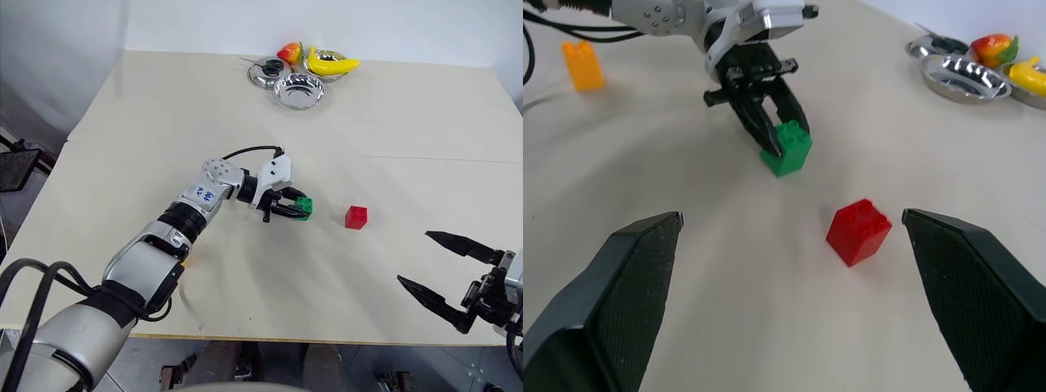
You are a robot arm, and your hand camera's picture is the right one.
camera range to the orange cube at [582, 64] - 33.1 centimetres
the orange cube at [582, 64]_width - 3.1 centimetres
